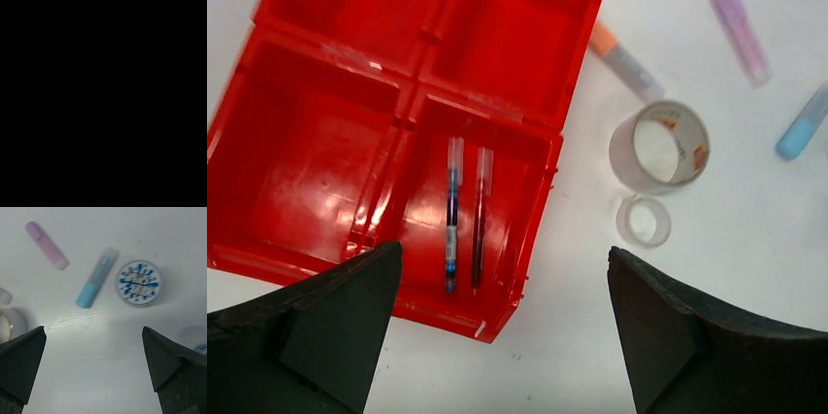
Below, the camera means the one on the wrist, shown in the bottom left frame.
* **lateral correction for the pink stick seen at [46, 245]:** Left.
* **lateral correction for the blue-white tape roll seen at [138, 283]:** Right.
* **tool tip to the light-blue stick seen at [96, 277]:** 6 inches.
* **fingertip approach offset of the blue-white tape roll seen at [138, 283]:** 4 inches.
